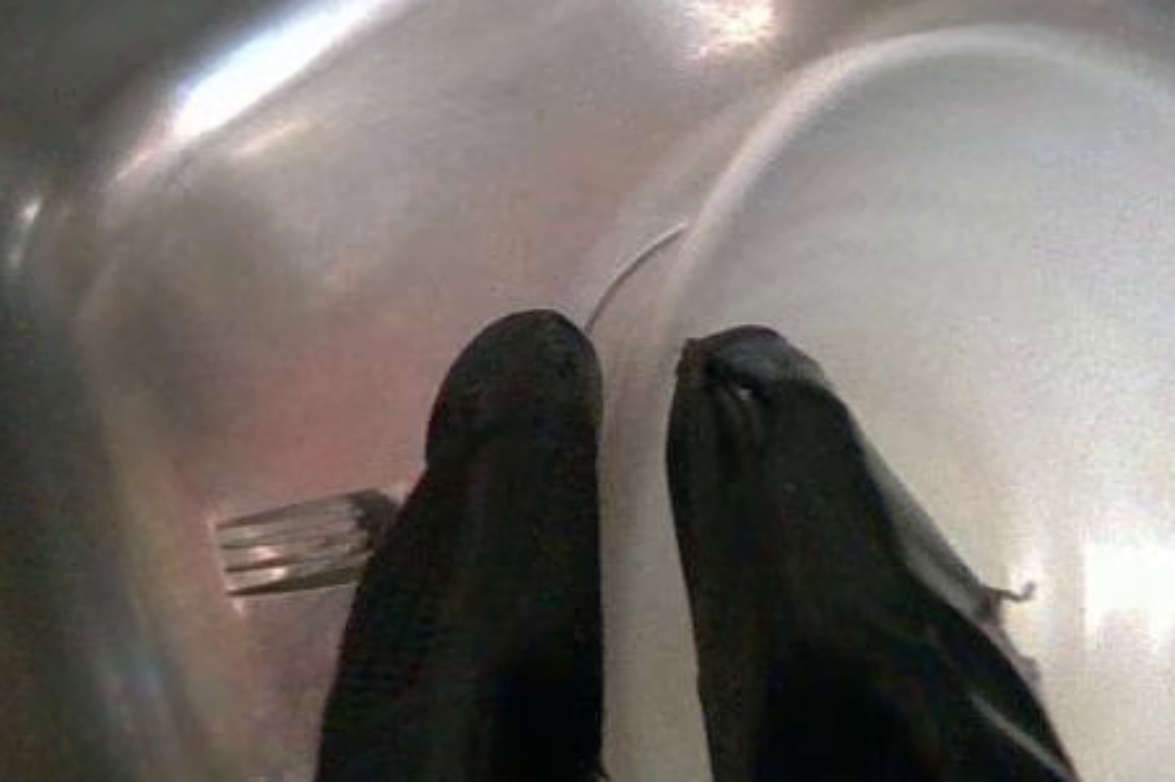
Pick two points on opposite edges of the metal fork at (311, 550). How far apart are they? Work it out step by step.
Physical size ≈ 2.1 cm
Edges: (305, 503), (316, 588)
Size in the image = √((316 − 305)² + (588 − 503)²) = 86 px
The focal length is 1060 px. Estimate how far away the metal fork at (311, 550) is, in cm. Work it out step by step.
Distance = focal length × physical size / size in the image = 1060 × 2.1 / 86 = 25.9 cm
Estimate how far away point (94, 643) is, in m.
0.227
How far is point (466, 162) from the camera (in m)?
0.296
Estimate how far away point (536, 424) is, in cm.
7.7
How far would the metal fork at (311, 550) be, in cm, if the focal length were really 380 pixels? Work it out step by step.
Distance = focal length × physical size / size in the image = 380 × 2.1 / 86 = 9.3 cm
